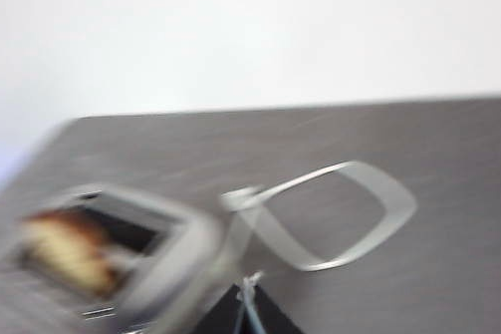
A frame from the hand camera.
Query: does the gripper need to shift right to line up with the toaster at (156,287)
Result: no
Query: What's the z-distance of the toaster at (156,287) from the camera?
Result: 39.0cm
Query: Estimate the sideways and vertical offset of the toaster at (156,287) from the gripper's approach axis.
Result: 8.3cm left; 13.5cm down
